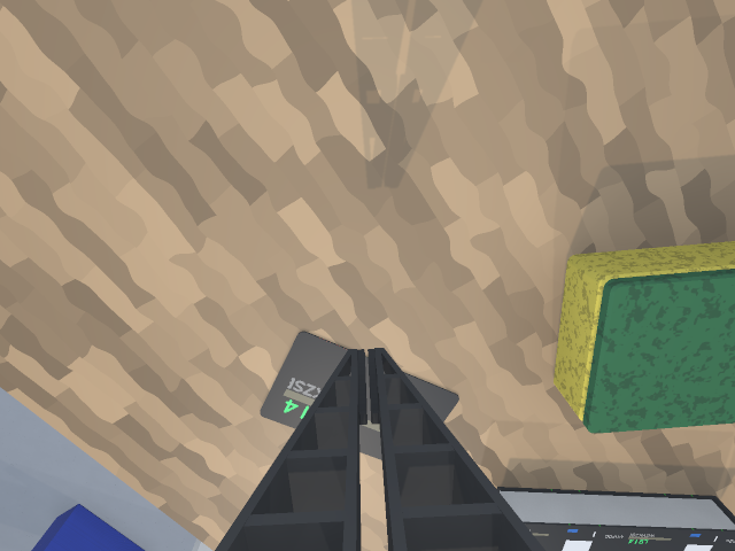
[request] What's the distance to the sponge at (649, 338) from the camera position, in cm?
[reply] It's about 14 cm away.
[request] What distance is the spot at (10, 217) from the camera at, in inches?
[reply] It's 6 in away.
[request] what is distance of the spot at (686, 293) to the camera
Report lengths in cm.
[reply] 14 cm or so.
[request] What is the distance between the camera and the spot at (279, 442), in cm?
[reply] It's about 20 cm away.
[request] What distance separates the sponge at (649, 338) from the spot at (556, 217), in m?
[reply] Roughly 0.06 m in a straight line.
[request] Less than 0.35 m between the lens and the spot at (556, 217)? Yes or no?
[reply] yes
